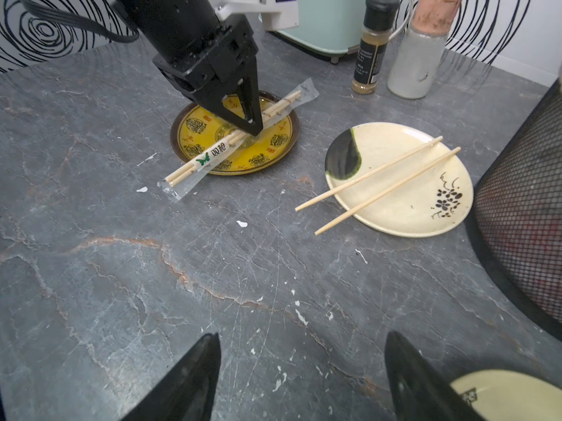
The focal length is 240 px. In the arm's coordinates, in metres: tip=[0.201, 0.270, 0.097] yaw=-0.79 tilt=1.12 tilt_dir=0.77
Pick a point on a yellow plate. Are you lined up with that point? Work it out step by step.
Yellow plate: pixel (199, 129)
Where the gripper would land if it went straight down: (299, 369)
Gap right in the image ≈ -0.132 m
Gap up in the image ≈ 0.238 m
Image right, in the arm's axes = (cos(yaw), sin(yaw)) = (cos(-0.79), sin(-0.79)) = (0.704, -0.710)
Image up, in the arm's axes = (-sin(yaw), cos(yaw)) = (0.710, 0.704)
Move = gap right · image right + gap up · image up = -0.132 · (0.704, -0.710) + 0.238 · (0.710, 0.704) = (0.076, 0.261) m
Goal = tip + move = (0.201, 0.270) + (0.076, 0.261) = (0.277, 0.531) m
Length of the move = √(0.076² + 0.261²) = 0.272 m
Lined up (within 0.02 m)? 0.272 ≥ 0.02, so no
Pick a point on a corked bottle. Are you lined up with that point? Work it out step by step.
Corked bottle: pixel (421, 47)
Where the gripper would land if it went straight down: (299, 369)
Gap right in the image ≈ 0.153 m
Gap up in the image ≈ 0.330 m
Image right, in the arm's axes = (cos(yaw), sin(yaw)) = (cos(-0.79), sin(-0.79)) = (0.704, -0.710)
Image up, in the arm's axes = (-sin(yaw), cos(yaw)) = (0.710, 0.704)
Move = gap right · image right + gap up · image up = 0.153 · (0.704, -0.710) + 0.330 · (0.710, 0.704) = (0.342, 0.124) m
Goal = tip + move = (0.201, 0.270) + (0.342, 0.124) = (0.543, 0.394) m
Length of the move = √(0.342² + 0.124²) = 0.364 m
Lined up (within 0.02 m)? 0.364 ≥ 0.02, so no
